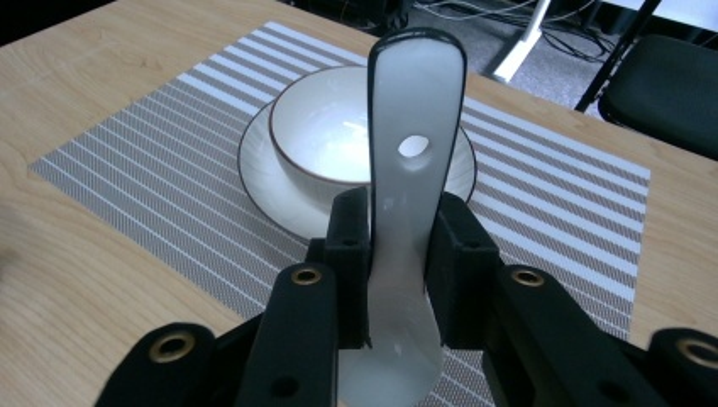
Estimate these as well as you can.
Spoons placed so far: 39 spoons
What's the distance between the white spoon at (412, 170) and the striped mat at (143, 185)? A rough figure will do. roughly 28 centimeters
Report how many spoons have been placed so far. So far, 39 spoons have been placed.
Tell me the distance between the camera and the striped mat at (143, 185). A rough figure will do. roughly 29 centimeters
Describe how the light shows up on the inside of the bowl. A bright reflection shines on the bowl's glossy inner surface.
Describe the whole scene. A black gripper holds a white spoon with a hole in its handle above a wooden table. Behind it, a white bowl with a dark rim sits on a matching plate on a grey and white striped mat. Part of a dark chair and some cables on the floor are visible in the background.
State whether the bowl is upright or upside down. Upright
